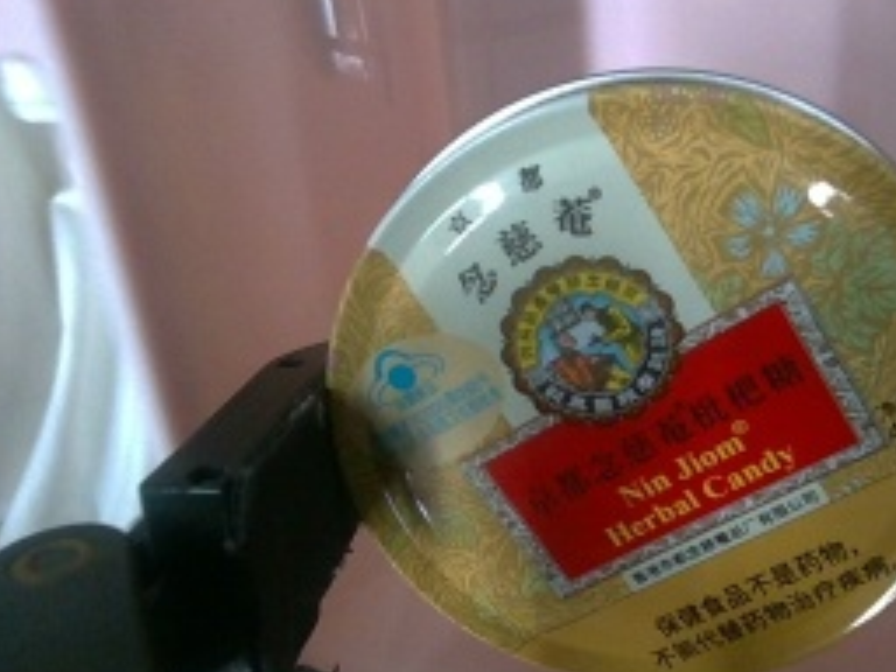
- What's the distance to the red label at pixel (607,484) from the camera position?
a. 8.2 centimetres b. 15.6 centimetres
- a
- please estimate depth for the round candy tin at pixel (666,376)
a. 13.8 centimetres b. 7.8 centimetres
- b
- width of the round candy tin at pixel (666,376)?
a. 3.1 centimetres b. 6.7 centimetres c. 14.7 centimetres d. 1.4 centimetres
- b
